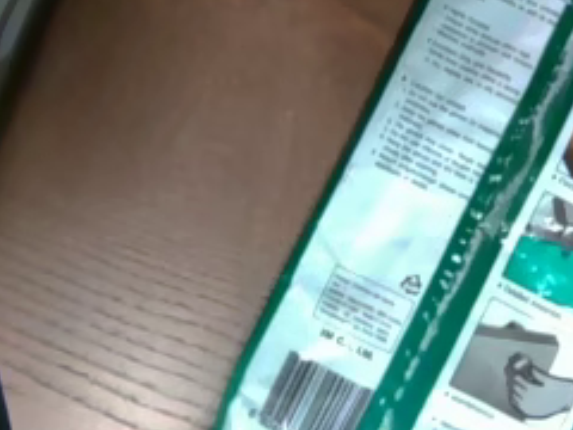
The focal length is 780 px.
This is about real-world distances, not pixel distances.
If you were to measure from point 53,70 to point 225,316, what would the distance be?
0.399 feet

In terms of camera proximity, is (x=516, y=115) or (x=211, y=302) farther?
(x=211, y=302)

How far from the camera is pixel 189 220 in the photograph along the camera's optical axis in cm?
32.3

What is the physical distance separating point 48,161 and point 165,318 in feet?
0.260

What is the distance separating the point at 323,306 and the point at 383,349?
29 mm

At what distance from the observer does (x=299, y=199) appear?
1.051 feet

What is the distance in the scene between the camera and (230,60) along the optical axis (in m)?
0.317

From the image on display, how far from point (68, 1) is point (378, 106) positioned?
0.437 ft

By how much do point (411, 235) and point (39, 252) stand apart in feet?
0.491

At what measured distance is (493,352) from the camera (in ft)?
1.009

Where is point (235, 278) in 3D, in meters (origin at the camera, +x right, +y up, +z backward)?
(-0.020, -0.025, -0.324)

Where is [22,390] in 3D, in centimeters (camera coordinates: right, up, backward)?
(-10.4, -6.9, -33.0)

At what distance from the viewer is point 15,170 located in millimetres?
323

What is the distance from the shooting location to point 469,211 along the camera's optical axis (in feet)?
1.005

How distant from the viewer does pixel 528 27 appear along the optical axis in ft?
0.981

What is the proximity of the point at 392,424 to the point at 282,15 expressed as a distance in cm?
16.9

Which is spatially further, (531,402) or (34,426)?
(34,426)

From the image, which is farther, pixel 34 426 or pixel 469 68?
pixel 34 426

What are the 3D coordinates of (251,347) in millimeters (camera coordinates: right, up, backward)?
(-13, -51, -315)

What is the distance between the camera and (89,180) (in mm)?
323

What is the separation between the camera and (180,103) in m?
0.319
